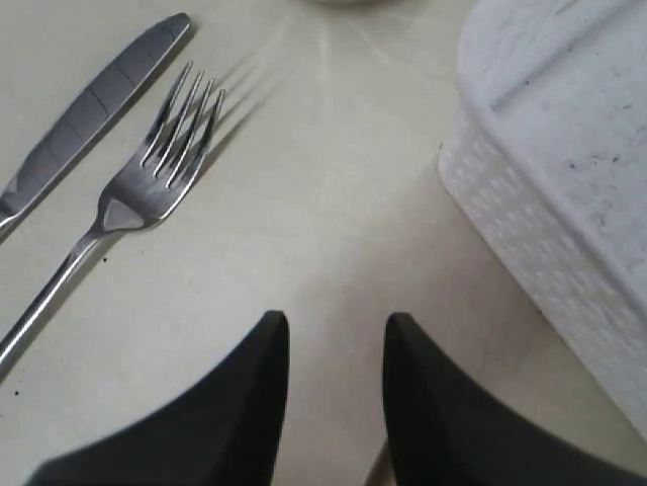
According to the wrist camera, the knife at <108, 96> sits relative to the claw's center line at fifty-two millimetres up.
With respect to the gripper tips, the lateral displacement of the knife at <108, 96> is eighty-two millimetres left.
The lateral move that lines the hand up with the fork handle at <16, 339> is one hundred thirteen millimetres left.
